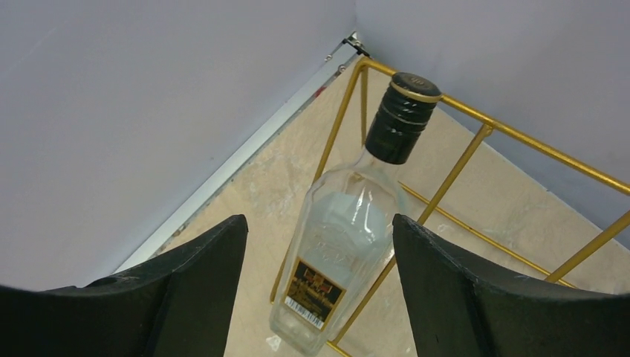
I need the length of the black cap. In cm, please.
roughly 4.9 cm
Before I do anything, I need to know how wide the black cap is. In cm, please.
roughly 2.7 cm
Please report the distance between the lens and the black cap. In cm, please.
roughly 16.6 cm
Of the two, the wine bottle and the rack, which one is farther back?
the wine bottle
